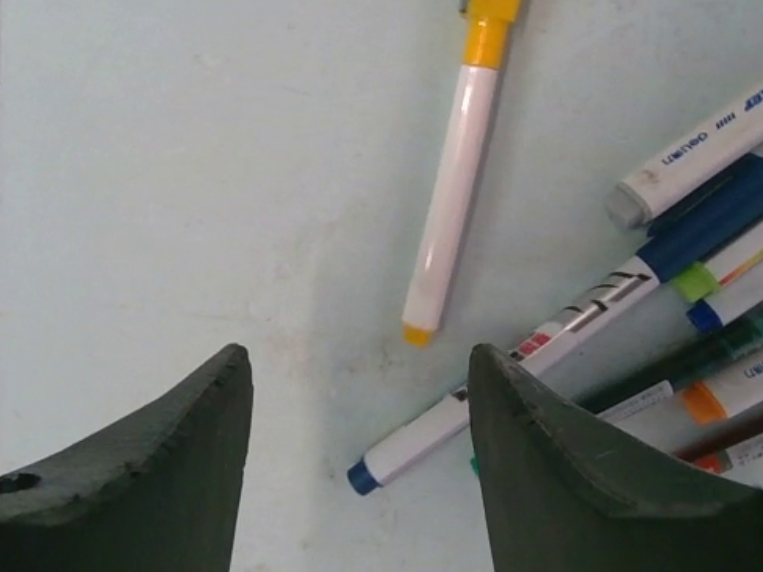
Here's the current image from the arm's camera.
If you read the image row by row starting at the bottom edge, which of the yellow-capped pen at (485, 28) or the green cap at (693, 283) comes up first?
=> the green cap
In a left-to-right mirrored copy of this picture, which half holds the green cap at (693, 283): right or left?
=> left
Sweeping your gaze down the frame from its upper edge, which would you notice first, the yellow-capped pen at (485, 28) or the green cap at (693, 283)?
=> the yellow-capped pen
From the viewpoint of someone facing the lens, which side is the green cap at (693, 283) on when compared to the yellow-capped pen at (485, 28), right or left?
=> left
